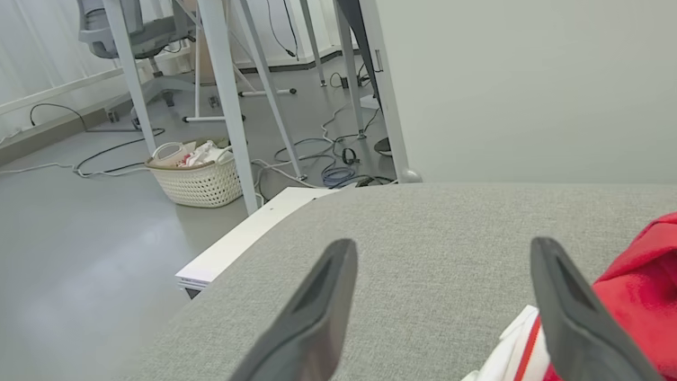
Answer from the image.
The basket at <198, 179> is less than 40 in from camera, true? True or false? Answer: false
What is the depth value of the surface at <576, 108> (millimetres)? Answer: Estimated at 562 mm.
